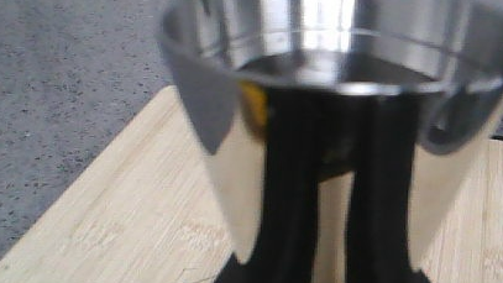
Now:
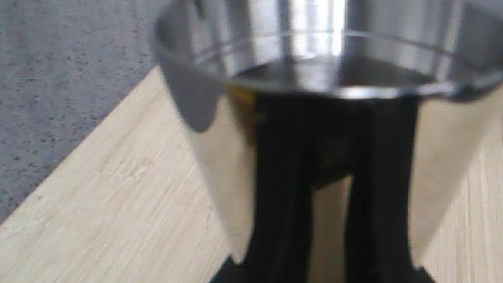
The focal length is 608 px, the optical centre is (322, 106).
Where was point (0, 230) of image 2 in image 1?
out of view
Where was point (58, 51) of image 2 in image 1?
[55, 76]
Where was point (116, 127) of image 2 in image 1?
[94, 182]
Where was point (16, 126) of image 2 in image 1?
[3, 166]
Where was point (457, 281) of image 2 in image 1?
out of view
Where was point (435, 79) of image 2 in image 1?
moved
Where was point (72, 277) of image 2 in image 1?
out of view
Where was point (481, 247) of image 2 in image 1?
out of view
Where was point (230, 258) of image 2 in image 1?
on the gripper
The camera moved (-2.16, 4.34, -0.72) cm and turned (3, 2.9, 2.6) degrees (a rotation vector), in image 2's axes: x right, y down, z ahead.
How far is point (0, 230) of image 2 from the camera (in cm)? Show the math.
In image 1: out of view, so can't triangulate
Estimated depth ≈ 21.2 cm
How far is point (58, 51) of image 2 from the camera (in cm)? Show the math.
In image 1: (55, 76)
Lens distortion: small
With the camera's turn undone = (55, 76) rotated by (-3, -2.9, -2.6) degrees = (17, 121)
Shift in y = 121 - 51 = 70 px
Pixels from centre = 121 - 106 = 15 px
Depth = (focal length * move down - pixels from centre * move ahead) / shift = (608 * 4.34 - 15 * (-0.72)) / 70 = (2638.72 - (-10.8)) / 70 = 2649.52 / 70 = 37.9 cm
